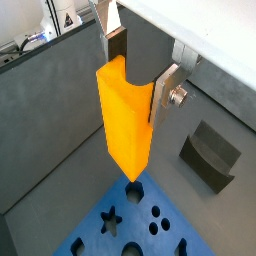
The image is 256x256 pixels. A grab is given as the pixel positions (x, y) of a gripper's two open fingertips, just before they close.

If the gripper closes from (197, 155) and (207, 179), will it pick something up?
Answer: No

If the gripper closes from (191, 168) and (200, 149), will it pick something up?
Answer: Yes

